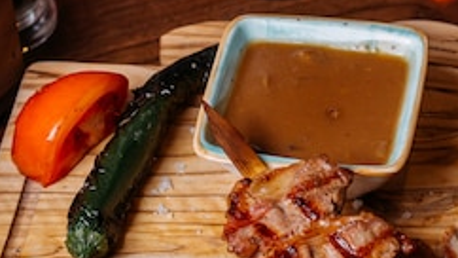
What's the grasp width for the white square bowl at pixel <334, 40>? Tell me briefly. I'd say 0.092 meters.
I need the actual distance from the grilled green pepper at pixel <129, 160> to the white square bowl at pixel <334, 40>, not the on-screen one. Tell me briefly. I'd say 0.106 meters.
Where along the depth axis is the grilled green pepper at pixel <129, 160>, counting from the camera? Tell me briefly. Close to 1.019 meters.
